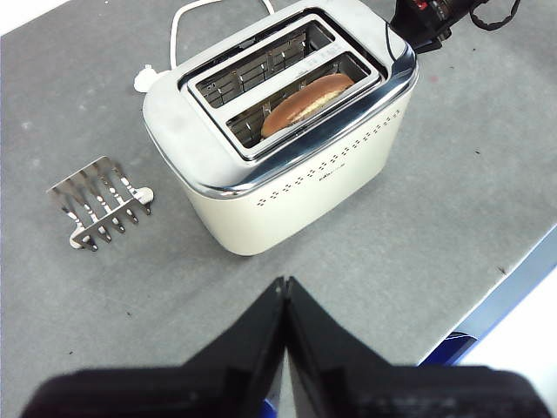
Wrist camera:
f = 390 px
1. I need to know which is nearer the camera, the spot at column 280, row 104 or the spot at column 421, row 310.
The spot at column 280, row 104.
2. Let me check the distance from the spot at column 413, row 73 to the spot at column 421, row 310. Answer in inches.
10.0 inches.
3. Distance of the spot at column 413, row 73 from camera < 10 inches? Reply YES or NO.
NO.
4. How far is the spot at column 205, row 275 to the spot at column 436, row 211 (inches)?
11.6 inches.
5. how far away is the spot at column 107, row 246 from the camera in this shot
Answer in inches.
19.5 inches.
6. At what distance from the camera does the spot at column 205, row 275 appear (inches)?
18.6 inches.
